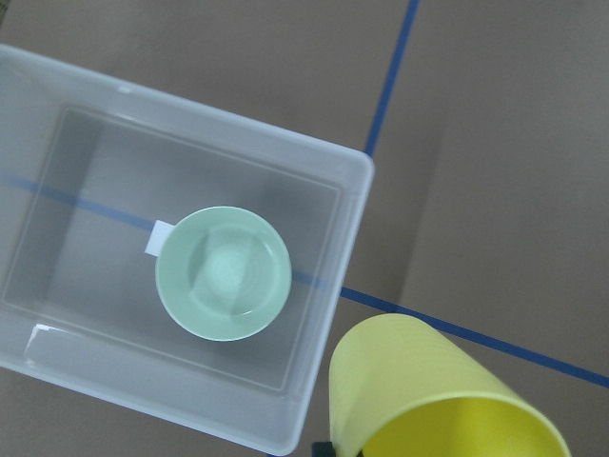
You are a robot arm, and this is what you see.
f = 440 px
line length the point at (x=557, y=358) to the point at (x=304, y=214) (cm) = 29.1
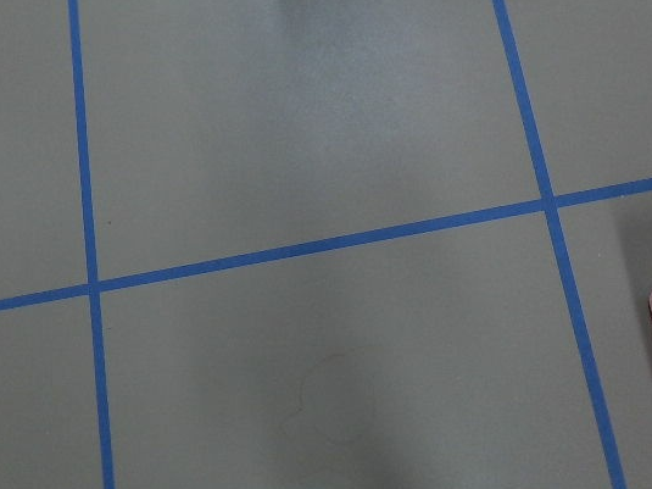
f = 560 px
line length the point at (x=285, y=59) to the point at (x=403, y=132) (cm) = 13.0
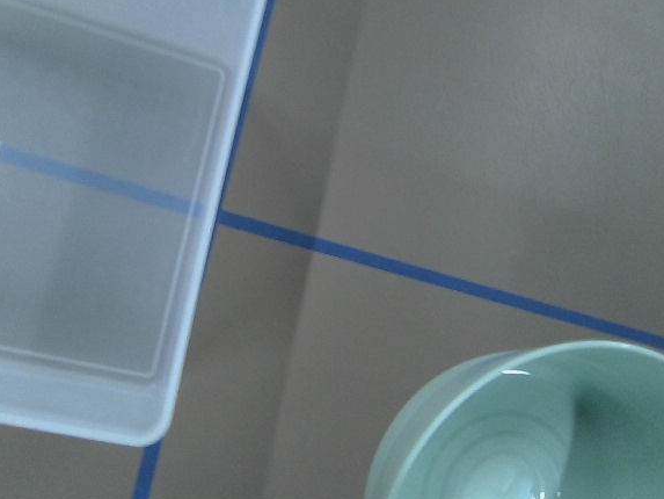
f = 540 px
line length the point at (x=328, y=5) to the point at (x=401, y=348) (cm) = 26.0
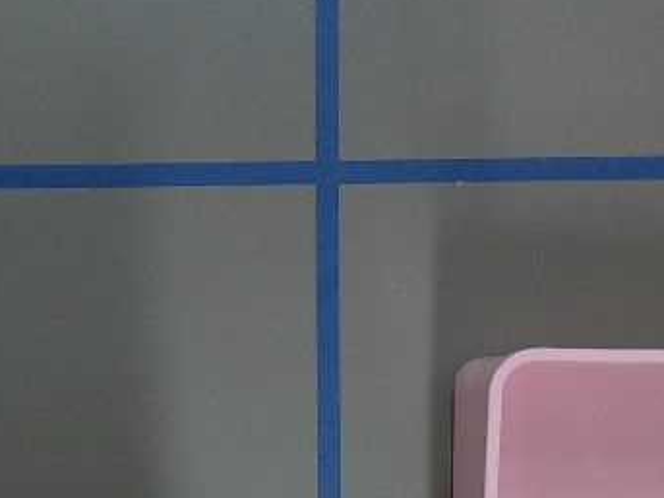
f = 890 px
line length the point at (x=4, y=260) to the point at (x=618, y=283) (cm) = 26.5
